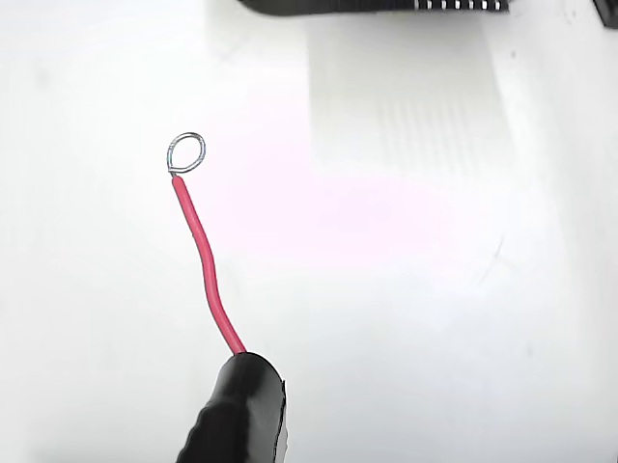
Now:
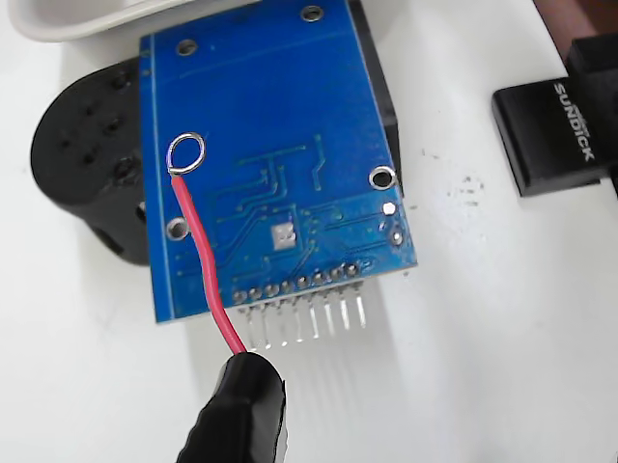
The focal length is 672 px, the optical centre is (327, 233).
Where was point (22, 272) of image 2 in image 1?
[144, 16]
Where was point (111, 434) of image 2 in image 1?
[210, 144]
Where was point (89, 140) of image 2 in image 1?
out of view
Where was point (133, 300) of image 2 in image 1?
[260, 39]
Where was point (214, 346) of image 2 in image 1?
[336, 79]
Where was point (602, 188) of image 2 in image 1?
out of view
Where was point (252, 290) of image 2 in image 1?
out of view
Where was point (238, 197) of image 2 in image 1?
out of view
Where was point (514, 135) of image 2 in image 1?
out of view
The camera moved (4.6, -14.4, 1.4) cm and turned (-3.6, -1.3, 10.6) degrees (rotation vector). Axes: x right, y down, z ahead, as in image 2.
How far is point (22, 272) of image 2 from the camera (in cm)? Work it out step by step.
In image 1: (144, 16)
Lens distortion: too large to triangulate
Estimated depth ≈ 32.1 cm
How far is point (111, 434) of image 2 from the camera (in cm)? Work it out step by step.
In image 1: (210, 144)
Lens distortion: too large to triangulate
Estimated depth ≈ 28.3 cm
